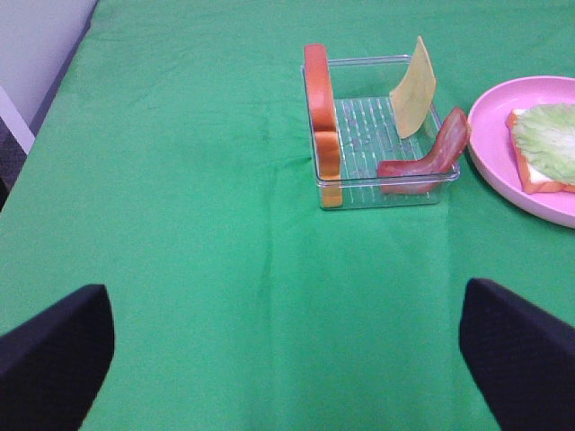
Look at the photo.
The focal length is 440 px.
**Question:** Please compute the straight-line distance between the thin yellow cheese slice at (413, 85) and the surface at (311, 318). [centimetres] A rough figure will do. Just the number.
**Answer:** 28

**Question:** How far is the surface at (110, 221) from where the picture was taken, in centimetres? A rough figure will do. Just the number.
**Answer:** 45

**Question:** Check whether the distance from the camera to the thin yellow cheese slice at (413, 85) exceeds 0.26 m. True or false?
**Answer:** true

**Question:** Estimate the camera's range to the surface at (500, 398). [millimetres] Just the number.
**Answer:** 103

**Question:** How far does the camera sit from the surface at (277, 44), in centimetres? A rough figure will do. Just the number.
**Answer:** 64

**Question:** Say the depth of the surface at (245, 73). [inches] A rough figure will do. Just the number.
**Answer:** 23

